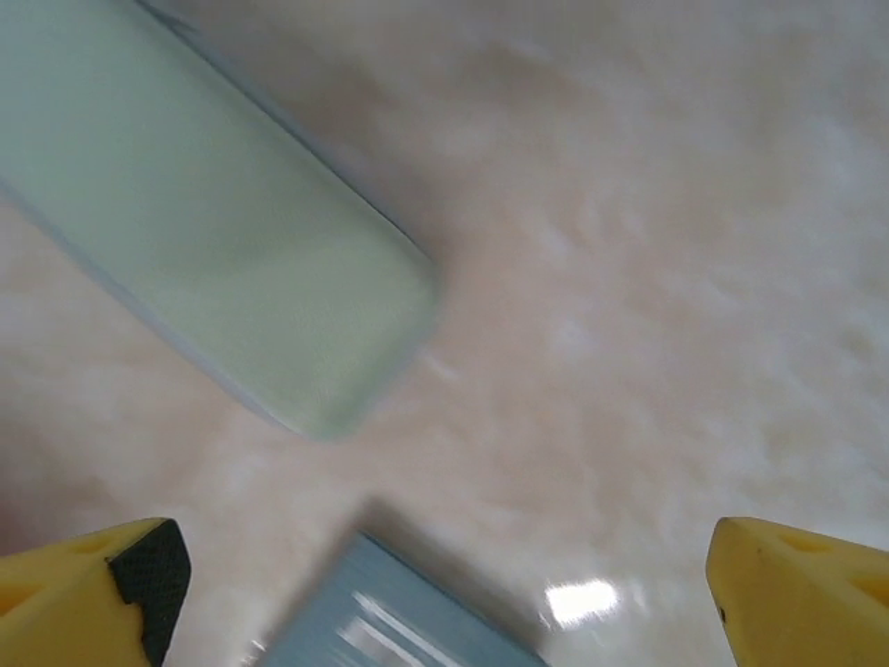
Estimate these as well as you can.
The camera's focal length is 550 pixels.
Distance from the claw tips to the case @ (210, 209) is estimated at 12.2 centimetres.
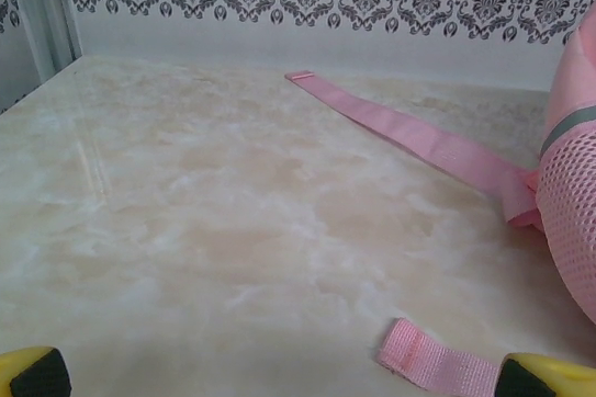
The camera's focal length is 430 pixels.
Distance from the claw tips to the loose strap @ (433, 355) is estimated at 11.9 centimetres.
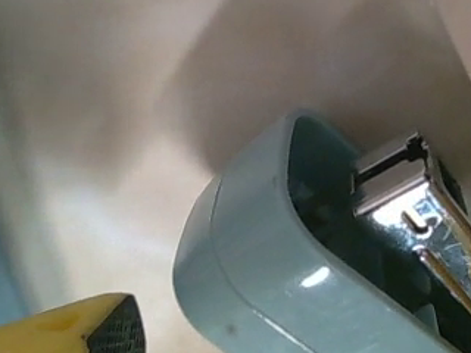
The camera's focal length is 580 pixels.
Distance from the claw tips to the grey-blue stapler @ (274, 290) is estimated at 1.8 centimetres.
